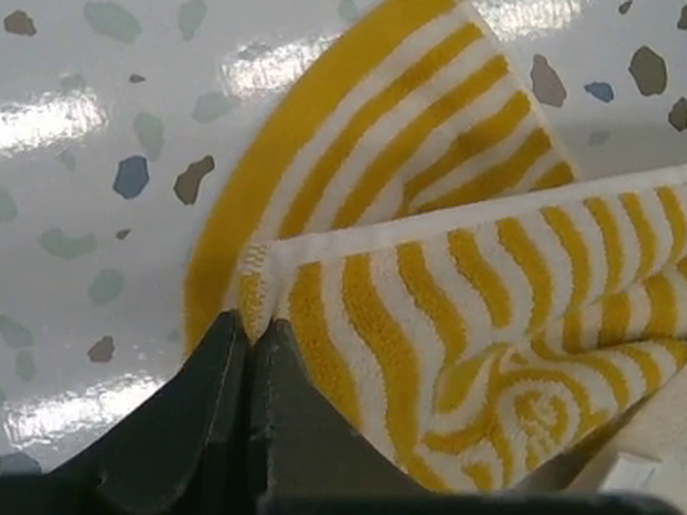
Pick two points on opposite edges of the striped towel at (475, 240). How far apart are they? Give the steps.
Real span: about 17.4 cm
Endpoints: (268, 123), (686, 359)
Span in pixels = sqrt((686 - 268)^2 + (359 - 123)^2) = 480 px
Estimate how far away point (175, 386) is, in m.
0.102
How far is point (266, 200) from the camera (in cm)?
26.6
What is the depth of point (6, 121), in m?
0.258
